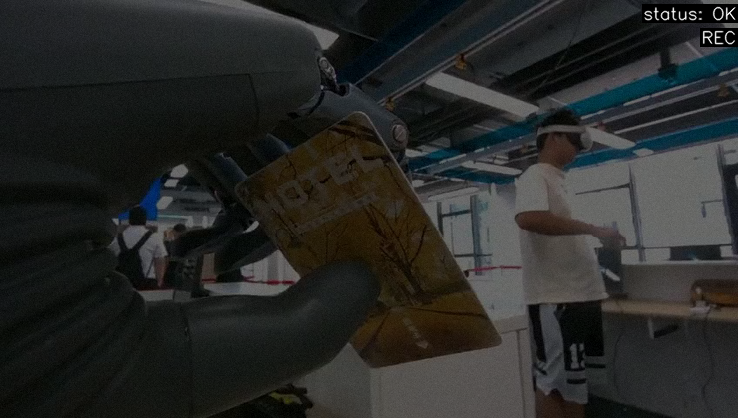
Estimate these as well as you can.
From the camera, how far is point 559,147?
Estimated at 5.4 ft.
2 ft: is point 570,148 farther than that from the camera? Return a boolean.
true
